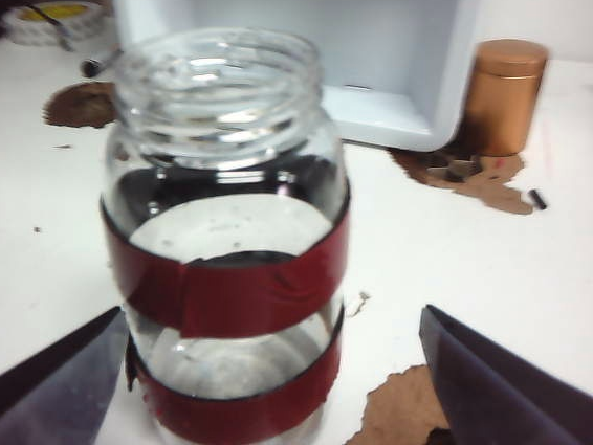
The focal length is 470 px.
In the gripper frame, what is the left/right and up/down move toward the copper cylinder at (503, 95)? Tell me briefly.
Go 0.157 m to the right and 0.025 m down.
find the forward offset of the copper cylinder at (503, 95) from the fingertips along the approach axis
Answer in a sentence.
In the pointing direction, the distance still to close between the jaws and the copper cylinder at (503, 95) is 0.234 m.
